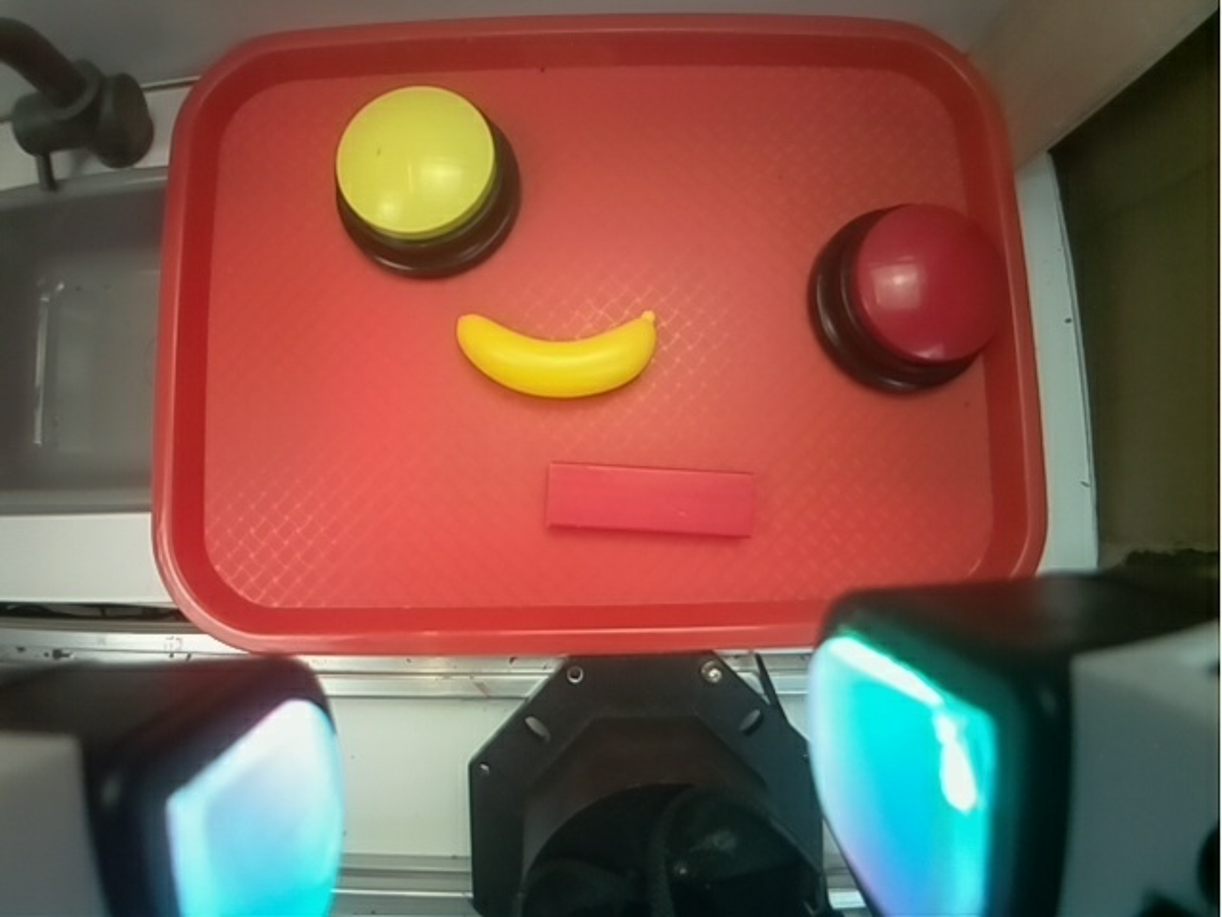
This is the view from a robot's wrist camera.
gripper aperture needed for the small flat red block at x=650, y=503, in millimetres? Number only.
28

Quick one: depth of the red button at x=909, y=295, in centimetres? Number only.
27.3

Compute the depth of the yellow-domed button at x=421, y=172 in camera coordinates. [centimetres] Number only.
27.4

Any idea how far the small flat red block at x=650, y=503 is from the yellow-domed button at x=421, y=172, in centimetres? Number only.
17.8

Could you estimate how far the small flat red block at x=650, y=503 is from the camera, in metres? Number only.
0.284

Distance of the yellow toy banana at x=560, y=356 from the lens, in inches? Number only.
11.1

